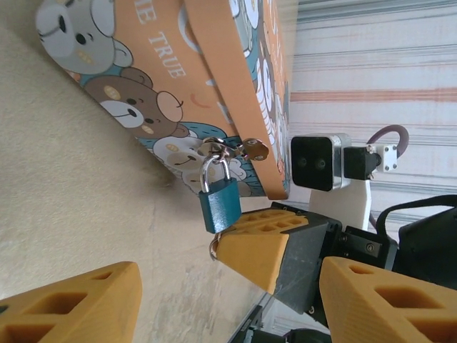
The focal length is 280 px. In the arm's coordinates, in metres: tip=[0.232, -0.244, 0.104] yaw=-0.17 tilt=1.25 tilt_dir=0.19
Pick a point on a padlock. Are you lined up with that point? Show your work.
Padlock: at (220, 206)
Where the gripper would land if it went straight down: (39, 237)
Offset right in the picture: about 0.056 m
Offset up in the picture: about 0.008 m
Picture right, in the arm's axes = (cos(yaw), sin(yaw)) = (cos(-0.17), sin(-0.17)) = (0.986, -0.169)
Picture up, in the arm's axes = (-sin(yaw), cos(yaw)) = (0.169, 0.986)
Move = offset right * picture right + offset up * picture up = 0.056 * (0.986, -0.169) + 0.008 * (0.169, 0.986) = (0.057, -0.002) m
Goal = tip + move = (0.232, -0.244) + (0.057, -0.002) = (0.289, -0.246) m
Distance to move = sqrt(0.057^2 + (-0.002)^2) = 0.057 m
Lined up (within 0.02 m)? 0.057 >= 0.02, so no
